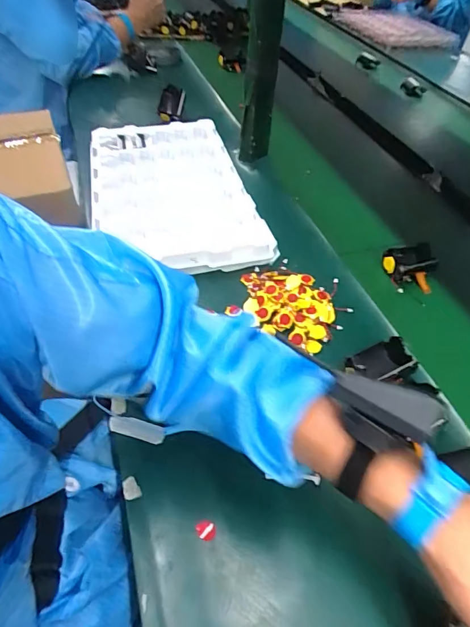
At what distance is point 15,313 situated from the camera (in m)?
0.261

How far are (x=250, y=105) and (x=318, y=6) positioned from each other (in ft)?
5.132

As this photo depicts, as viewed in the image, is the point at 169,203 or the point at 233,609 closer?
the point at 233,609

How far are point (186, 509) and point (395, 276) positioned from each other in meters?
0.434

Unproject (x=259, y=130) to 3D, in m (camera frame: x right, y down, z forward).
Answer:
(0.047, -0.349, 0.819)

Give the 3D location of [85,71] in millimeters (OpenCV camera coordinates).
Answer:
(-440, -715, 1265)

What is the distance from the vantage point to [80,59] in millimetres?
1217

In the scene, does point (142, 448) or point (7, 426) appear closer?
point (7, 426)

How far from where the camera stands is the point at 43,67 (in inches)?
47.71

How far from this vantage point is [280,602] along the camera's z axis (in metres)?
0.357

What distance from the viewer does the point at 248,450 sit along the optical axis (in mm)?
315

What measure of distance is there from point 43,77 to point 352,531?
4.501 ft

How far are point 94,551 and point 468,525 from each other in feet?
1.171

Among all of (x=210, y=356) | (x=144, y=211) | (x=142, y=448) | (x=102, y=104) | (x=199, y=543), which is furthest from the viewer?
(x=102, y=104)

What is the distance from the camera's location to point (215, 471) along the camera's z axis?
43.1 centimetres

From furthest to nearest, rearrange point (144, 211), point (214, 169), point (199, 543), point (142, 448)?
point (214, 169), point (144, 211), point (142, 448), point (199, 543)

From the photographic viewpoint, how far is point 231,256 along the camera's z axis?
606 millimetres

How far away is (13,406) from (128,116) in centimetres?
101.7

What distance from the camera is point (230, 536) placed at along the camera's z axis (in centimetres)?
39.2

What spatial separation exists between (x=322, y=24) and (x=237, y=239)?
172.5cm

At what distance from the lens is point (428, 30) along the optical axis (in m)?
1.457

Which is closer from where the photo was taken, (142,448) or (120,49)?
(142,448)

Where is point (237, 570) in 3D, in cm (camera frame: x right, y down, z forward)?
(0.2, 22.4, 37.3)
